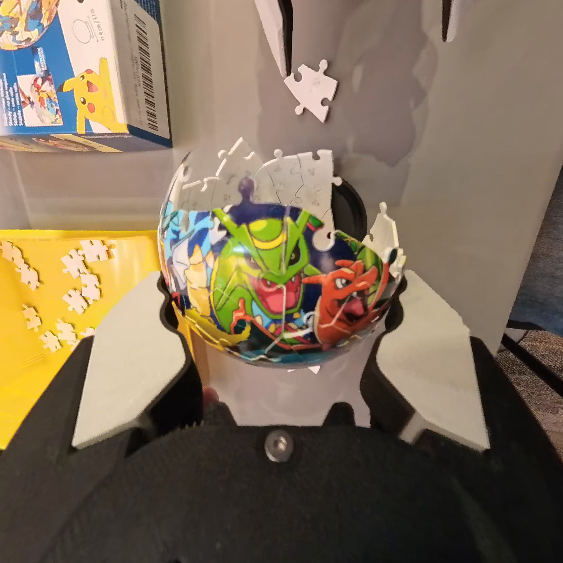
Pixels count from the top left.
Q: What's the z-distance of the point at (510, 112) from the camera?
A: about 147 millimeters
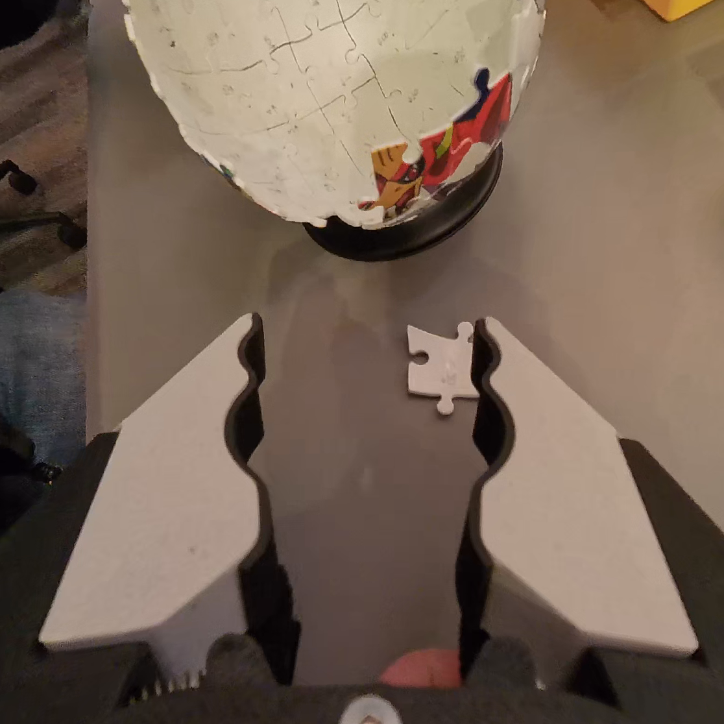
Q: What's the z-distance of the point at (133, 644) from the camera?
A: about 60 millimeters
